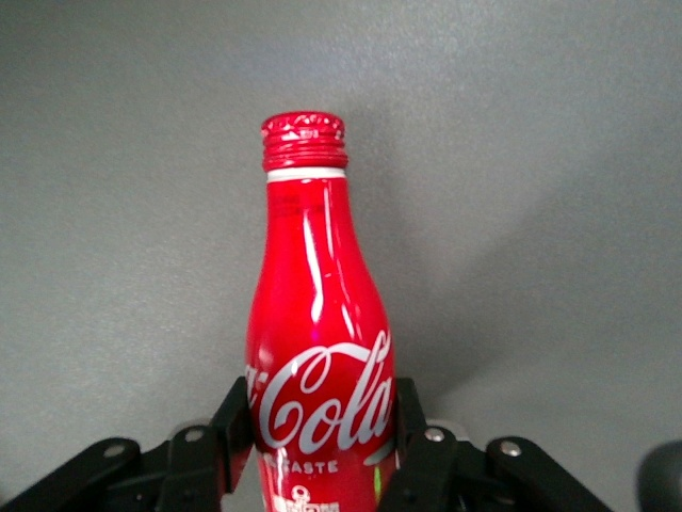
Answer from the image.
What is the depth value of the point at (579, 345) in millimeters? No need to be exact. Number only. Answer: 166
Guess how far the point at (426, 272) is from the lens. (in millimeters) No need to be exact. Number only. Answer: 168
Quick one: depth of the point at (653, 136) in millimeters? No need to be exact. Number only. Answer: 158
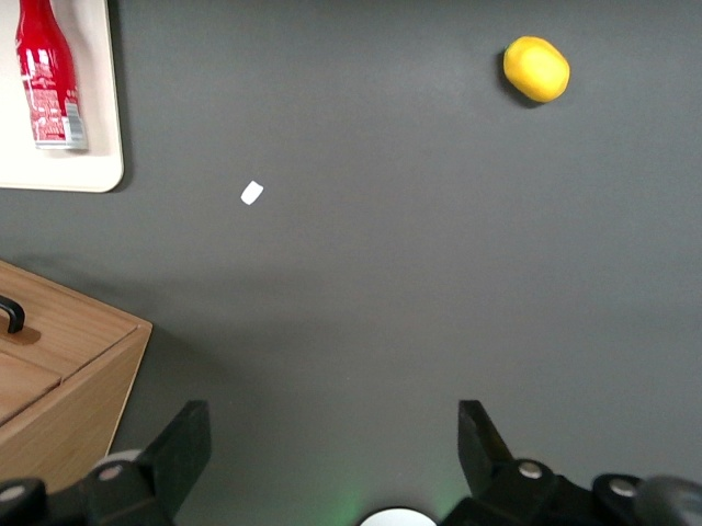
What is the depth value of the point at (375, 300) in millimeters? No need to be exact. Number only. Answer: 579
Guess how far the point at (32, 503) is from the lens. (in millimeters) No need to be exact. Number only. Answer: 89
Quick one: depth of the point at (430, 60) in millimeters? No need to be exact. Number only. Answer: 504
